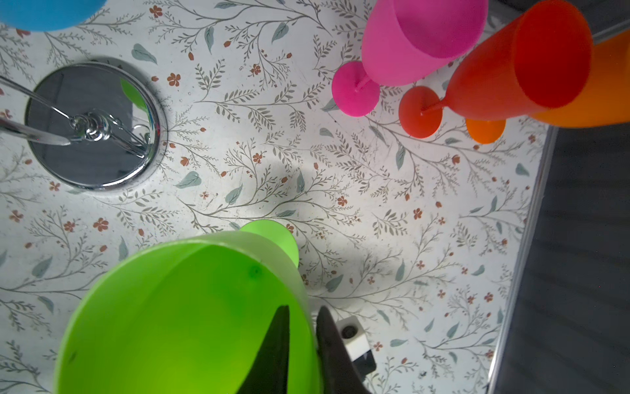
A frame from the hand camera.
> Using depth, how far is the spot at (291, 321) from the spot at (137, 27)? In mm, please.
Roughly 375 mm.
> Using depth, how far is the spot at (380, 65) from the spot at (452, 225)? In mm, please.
Roughly 289 mm.
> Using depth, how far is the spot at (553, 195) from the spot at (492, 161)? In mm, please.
Roughly 187 mm.
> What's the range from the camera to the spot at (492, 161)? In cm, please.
It's roughly 37.2 cm from the lens.
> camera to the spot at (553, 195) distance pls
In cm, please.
Estimated at 43.1 cm.
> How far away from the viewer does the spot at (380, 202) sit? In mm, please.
The camera is 346 mm from the spot at (380, 202).
